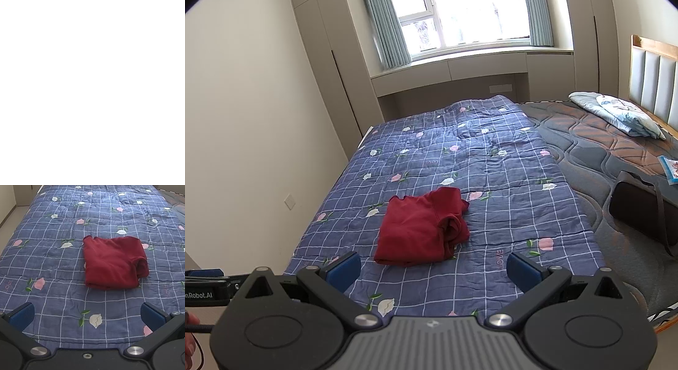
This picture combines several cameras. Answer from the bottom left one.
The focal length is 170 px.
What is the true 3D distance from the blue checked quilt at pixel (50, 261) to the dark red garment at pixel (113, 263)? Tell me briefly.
Straight line: 25 centimetres.
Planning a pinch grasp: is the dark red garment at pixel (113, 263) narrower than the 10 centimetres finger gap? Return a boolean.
false
